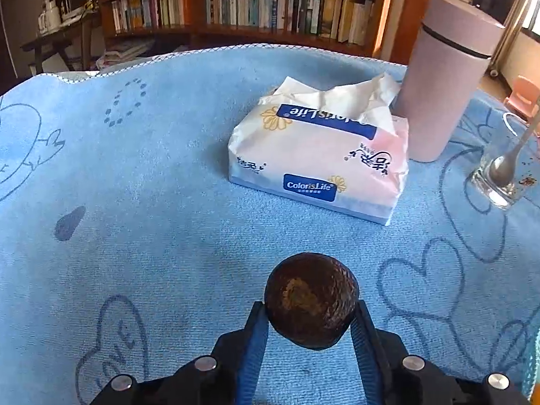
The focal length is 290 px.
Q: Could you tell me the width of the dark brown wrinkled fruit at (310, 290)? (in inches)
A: Just about 1.4 in.
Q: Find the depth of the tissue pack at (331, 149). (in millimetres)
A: Approximately 185 mm.
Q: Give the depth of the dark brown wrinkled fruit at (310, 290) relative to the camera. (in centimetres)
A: I'd say 10.5 cm.
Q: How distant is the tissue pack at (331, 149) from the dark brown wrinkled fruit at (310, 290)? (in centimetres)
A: 11.2 cm
